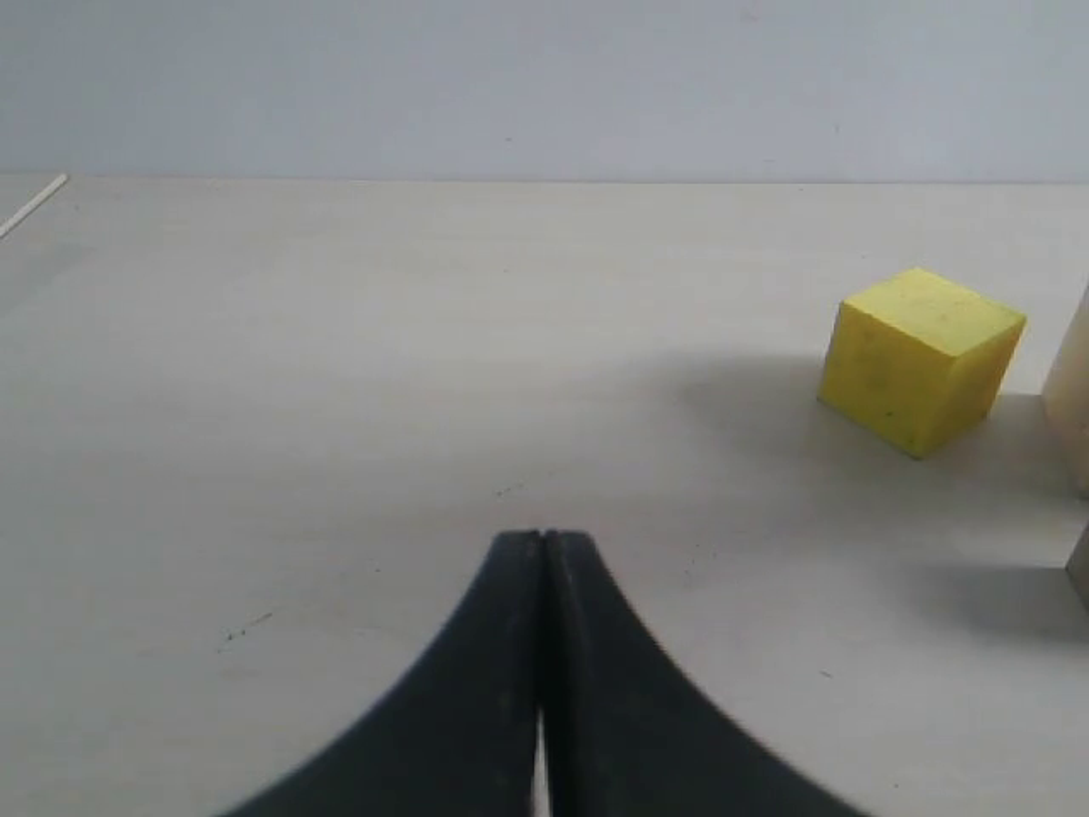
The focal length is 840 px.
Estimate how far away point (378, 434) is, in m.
0.411
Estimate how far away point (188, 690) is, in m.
0.298
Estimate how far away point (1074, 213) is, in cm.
62.3
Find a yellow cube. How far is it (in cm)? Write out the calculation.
Location: (921, 349)
Opposite edges: (836, 325), (994, 397)
Size in pixels = sqrt((994 - 836)^2 + (397 - 325)^2) = 174 px
Physical size: about 8.4 cm
Depth = focal length * physical size / size in pixels = 840 * 8.4 / 174 = 40.6 cm
